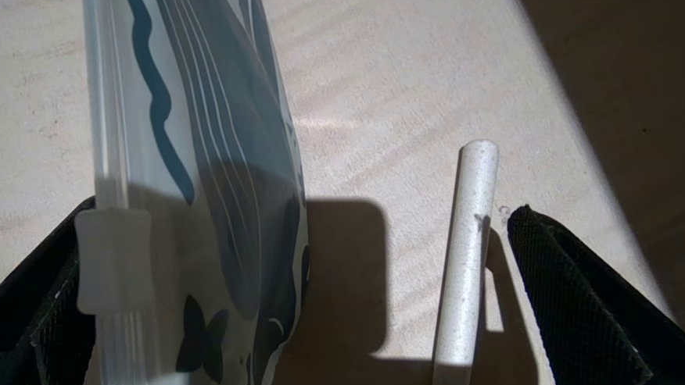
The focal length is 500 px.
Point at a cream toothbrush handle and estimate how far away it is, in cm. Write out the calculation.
Position in the image: (467, 259)
Endpoints: (437, 317), (480, 322)
Size in pixels = √((480 − 437)² + (322 − 317)²) = 43 px
Physical size ≈ 1.3 cm
Distance = focal length × physical size / size in pixels = 500 × 1.3 / 43 = 15.1 cm
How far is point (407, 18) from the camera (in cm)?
16.0
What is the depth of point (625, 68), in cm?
15.8
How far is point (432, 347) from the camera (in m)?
0.15
